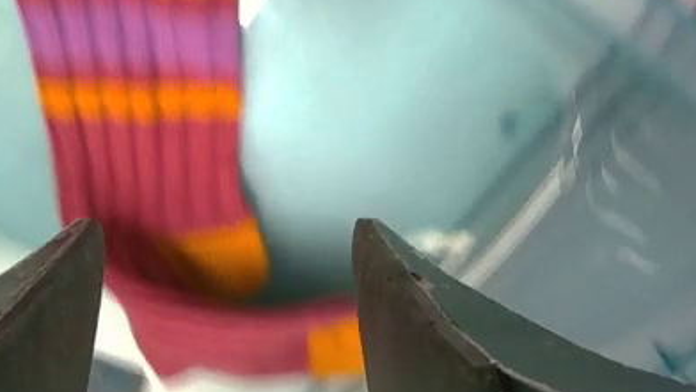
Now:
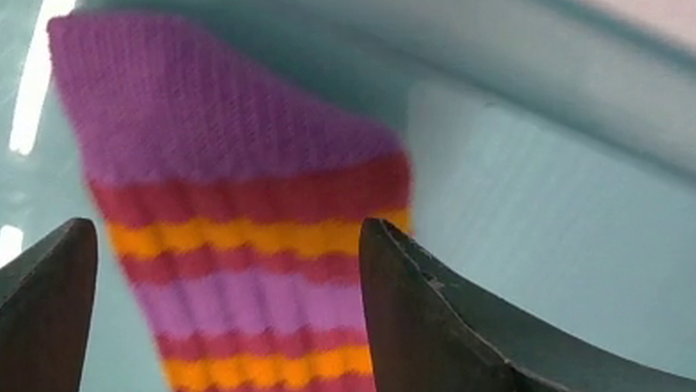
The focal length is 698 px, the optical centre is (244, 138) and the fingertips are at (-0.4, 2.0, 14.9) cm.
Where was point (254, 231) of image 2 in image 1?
out of view
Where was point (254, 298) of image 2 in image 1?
[115, 27]
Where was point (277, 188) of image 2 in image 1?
out of view
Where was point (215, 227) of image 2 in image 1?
out of view
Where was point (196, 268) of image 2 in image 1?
out of view
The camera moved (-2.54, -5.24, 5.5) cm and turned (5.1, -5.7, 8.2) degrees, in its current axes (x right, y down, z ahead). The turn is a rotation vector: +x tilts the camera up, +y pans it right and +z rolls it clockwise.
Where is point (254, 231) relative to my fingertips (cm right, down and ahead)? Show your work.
Match in image 1: out of view, so can't triangulate
Estimated depth: about 16.9 cm
Right of the camera = (x - centre x) * depth / focal length = (254 - 244) * 16.9 / 698 = 0.2 cm
Down from the camera = (y - centre y) * depth / focal length = (231 - 138) * 16.9 / 698 = 2.3 cm
From the fingertips = (right, down, depth) - fingertips = (0.2, 2.3, 16.9) - (-0.4, 2.0, 14.9) = (0.6, 0.3, 2.0) cm
Would the fingertips close on that exact spot? maybe
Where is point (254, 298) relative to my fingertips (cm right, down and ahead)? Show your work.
Match in image 1: (115, 27)
Lens distortion: small
Corrected for the turn = (115, 27) rotated by (-5.1, 5.7, -8.2) degrees = (177, 105)
Disparity in y = 105 - 298 = -193 px
Pixels from centre = 105 - 138 = -33 px
Depth = (focal length * move down - pixels from centre * move ahead) / disparity = (698 * (-5.24) - (-33) * 5.5) / (-193) = (-3657.52 - (-181.5)) / (-193) = -3476.02 / (-193) = 18.0 cm
Right of the camera = (x - centre x) * depth / focal length = (254 - 244) * 18.0 / 698 = 0.3 cm
Down from the camera = (y - centre y) * depth / focal length = (298 - 138) * 18.0 / 698 = 4.1 cm
From the fingertips = (right, down, depth) - fingertips = (0.3, 4.1, 18.0) - (-0.4, 2.0, 14.9) = (0.7, 2.1, 3.1) cm
Would the fingertips close on that exact spot? no
